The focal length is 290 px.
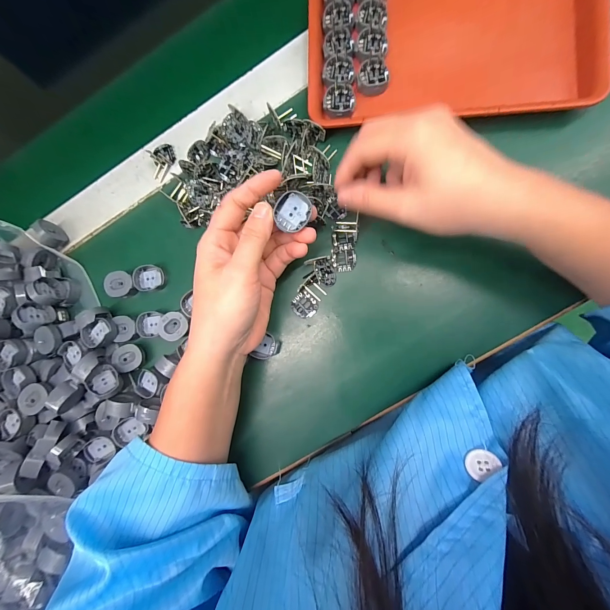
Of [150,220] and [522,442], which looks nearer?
[522,442]

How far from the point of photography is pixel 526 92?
0.250m

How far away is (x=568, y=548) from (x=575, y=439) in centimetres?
5.8

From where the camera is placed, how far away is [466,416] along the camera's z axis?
7.89 inches

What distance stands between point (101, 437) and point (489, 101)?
1.532ft

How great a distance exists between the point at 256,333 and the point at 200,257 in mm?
69

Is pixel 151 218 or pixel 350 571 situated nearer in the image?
pixel 350 571

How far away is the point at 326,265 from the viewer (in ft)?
0.864

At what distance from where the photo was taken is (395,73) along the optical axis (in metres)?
0.273

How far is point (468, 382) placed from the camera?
215mm

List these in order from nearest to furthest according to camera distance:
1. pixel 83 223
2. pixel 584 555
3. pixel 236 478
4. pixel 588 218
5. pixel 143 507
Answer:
pixel 584 555 < pixel 588 218 < pixel 143 507 < pixel 236 478 < pixel 83 223

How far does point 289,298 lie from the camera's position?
0.271m

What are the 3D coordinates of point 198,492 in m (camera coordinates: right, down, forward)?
(-0.078, 0.137, 0.214)

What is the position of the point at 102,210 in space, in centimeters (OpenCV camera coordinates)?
(-21.2, -9.9, 30.5)

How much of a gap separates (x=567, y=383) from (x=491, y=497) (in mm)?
90

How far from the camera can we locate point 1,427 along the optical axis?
26.8 centimetres

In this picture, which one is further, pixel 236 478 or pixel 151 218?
pixel 151 218

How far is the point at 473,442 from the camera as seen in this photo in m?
0.193

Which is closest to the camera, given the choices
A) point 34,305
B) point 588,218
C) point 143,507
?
point 588,218

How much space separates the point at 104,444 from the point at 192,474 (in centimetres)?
12.2

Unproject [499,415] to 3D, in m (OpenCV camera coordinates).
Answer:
(0.134, 0.076, 0.201)

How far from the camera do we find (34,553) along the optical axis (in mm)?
254

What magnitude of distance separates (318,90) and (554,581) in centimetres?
36.7
